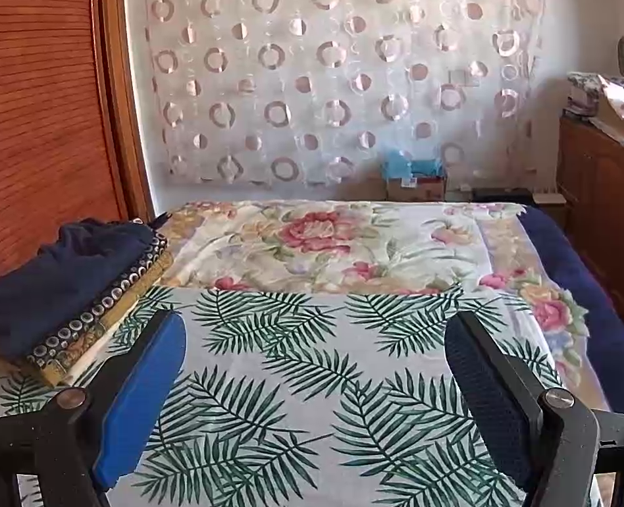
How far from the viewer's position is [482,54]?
67.87 inches

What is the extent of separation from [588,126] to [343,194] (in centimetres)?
132.0

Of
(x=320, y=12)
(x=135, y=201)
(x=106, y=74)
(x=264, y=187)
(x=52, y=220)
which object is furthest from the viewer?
(x=264, y=187)

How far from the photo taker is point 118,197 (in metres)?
1.21

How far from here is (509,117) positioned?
1.83 m

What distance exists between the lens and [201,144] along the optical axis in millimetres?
2098

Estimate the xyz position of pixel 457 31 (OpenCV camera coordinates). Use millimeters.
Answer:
(707, -1056, 1697)

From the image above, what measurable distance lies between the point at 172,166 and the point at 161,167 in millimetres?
72

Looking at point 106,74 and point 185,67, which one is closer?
point 106,74

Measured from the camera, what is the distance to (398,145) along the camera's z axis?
1986 millimetres

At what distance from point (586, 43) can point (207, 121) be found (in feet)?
6.86

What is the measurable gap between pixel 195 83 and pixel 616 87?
2.04 meters

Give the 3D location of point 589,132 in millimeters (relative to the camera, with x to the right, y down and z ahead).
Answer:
(1324, -543, 1575)

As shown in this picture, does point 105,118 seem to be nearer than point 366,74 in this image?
Yes

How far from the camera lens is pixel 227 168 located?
84.21 inches

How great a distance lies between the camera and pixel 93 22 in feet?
3.17

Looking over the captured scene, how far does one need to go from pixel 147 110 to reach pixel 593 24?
8.204 ft

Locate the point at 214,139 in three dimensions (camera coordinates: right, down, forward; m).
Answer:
(-0.519, -0.592, 2.081)

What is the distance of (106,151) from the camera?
112.7 centimetres

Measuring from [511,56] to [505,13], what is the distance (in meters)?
0.23

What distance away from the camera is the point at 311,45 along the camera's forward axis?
1.82 m

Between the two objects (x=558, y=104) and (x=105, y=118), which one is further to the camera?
(x=558, y=104)

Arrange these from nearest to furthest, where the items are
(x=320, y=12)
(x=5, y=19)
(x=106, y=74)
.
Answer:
1. (x=5, y=19)
2. (x=106, y=74)
3. (x=320, y=12)
